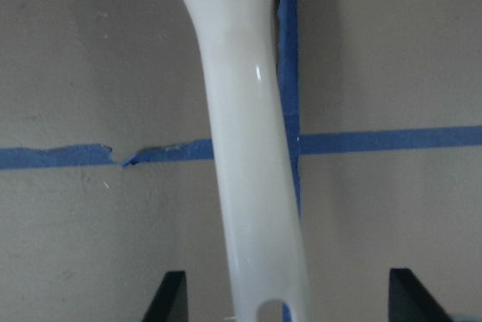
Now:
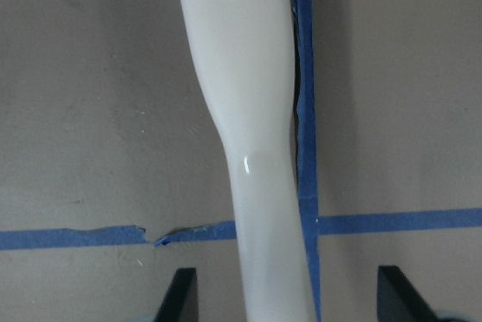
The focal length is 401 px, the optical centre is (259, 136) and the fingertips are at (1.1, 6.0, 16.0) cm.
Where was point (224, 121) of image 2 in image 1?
[196, 1]
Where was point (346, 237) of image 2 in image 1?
[329, 157]
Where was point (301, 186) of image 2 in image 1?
[282, 100]
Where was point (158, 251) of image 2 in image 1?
[126, 172]
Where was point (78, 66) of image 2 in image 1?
out of view
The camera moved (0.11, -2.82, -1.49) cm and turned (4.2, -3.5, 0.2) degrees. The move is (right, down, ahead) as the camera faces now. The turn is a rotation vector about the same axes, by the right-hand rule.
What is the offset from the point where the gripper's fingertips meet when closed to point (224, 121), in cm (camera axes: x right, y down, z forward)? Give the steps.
Match in image 1: (196, 1)
Lens distortion: small
Without the rotation = (196, 1) rotated by (-4.2, 3.5, -0.2) degrees = (222, 34)
Shift in y = 34 - 121 = -87 px
Pixels from centre = 34 - 136 = -102 px
Depth = (focal length * move down - pixels from centre * move ahead) / shift = (401 * (-2.82) - (-102) * (-1.49)) / (-87) = (-1130.82 - 151.98) / (-87) = -1282.8 / (-87) = 14.7 cm
Right of the camera = (x - centre x) * depth / focal length = (224 - 259) * 14.7 / 401 = -1.3 cm
Down from the camera = (y - centre y) * depth / focal length = (121 - 136) * 14.7 / 401 = -0.5 cm
Offset = (right, down, depth) - fingertips = (-1.3, -0.5, 14.7) - (1.1, 6.0, 16.0) = (-2.4, -6.5, -1.3) cm
Is that point where the fingertips would close? no
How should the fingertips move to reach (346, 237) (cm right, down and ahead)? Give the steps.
Match in image 1: (329, 157)
Lens distortion: small
Without the rotation = (329, 157) rotated by (-4.2, 3.5, -0.2) degrees = (355, 187)
Shift in y = 187 - 237 = -50 px
Pixels from centre = 187 - 136 = 51 px
Depth = (focal length * move down - pixels from centre * move ahead) / shift = (401 * (-2.82) - 51 * (-1.49)) / (-50) = (-1130.82 - (-75.99)) / (-50) = -1054.83 / (-50) = 21.1 cm
Right of the camera = (x - centre x) * depth / focal length = (346 - 259) * 21.1 / 401 = 4.6 cm
Down from the camera = (y - centre y) * depth / focal length = (237 - 136) * 21.1 / 401 = 5.3 cm
Offset = (right, down, depth) - fingertips = (4.6, 5.3, 21.1) - (1.1, 6.0, 16.0) = (3.5, -0.7, 5.1) cm
Is that point where the fingertips would close? no
